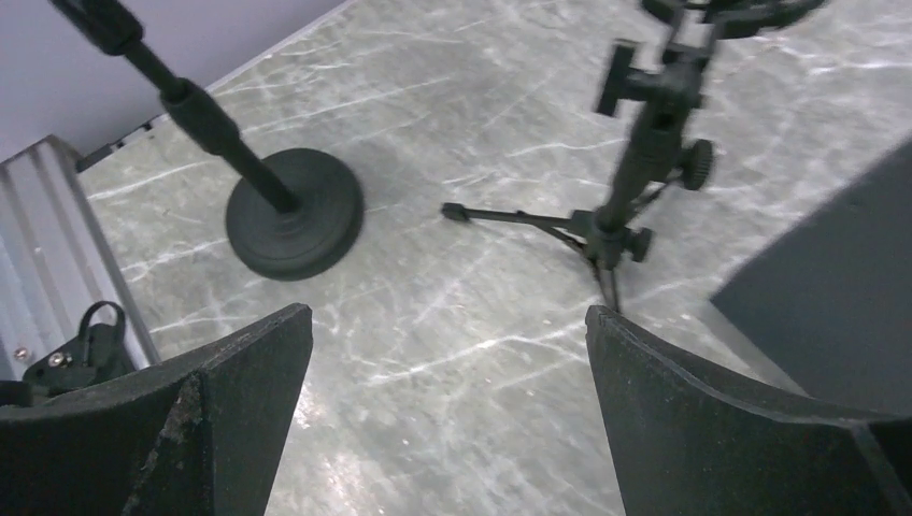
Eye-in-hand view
If the wrist turned the camera toward the tripod stand near <636, 161>, would it be turning left or right?

right

Tapping the tripod stand near <636, 161> on its left edge sends it which way, away from the centre or toward the centre of the image?

away from the centre

